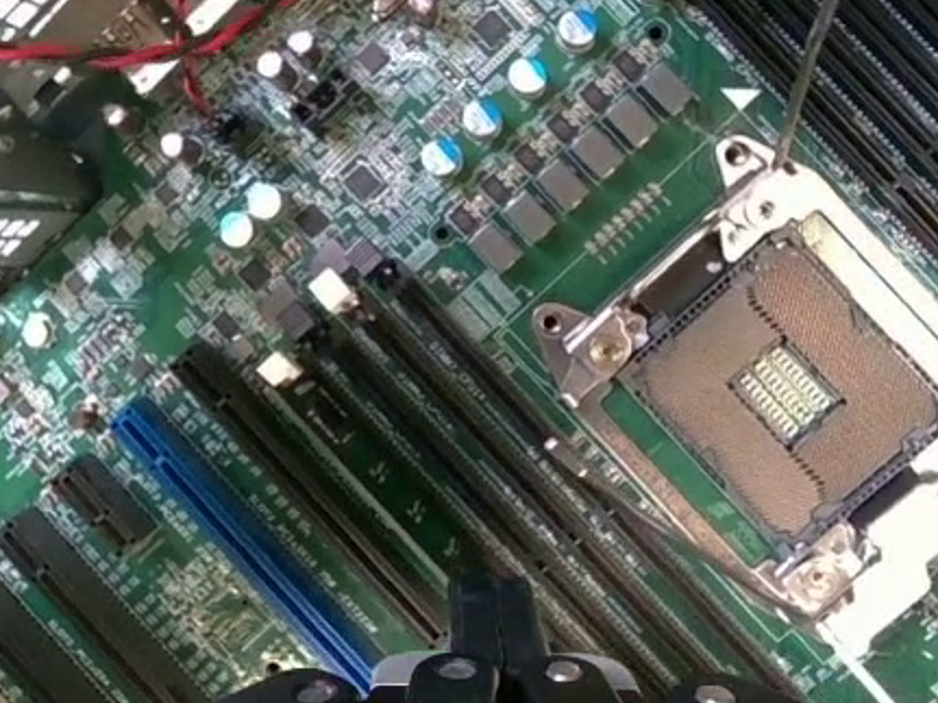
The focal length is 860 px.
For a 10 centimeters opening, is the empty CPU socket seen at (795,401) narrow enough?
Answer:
Yes
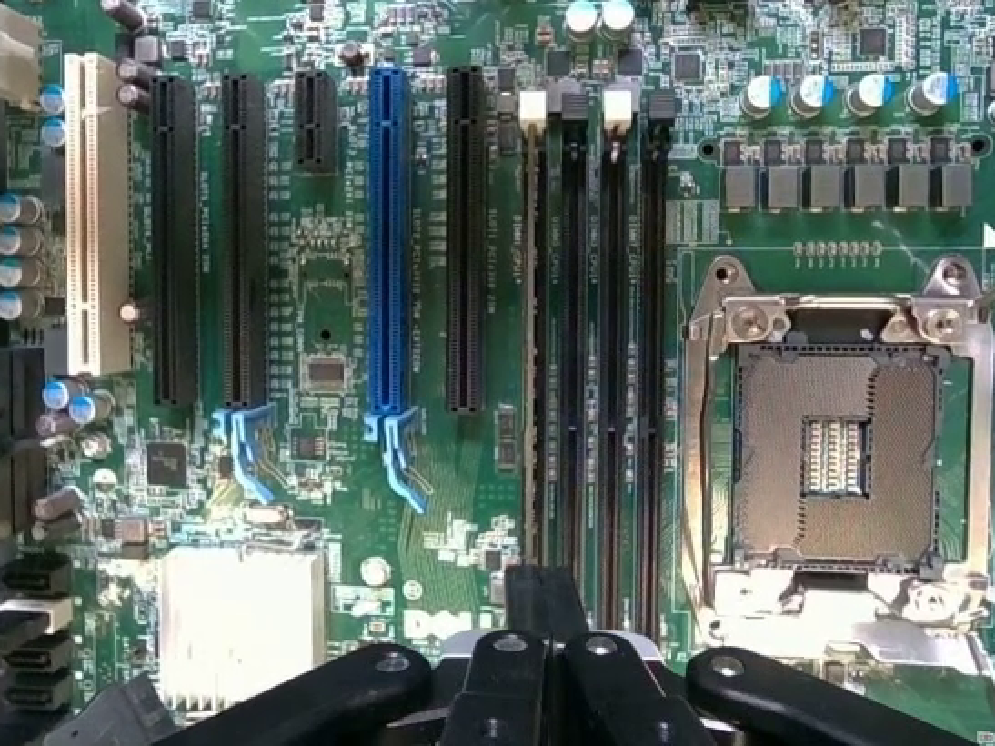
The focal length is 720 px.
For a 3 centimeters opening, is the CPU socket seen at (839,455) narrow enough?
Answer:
No
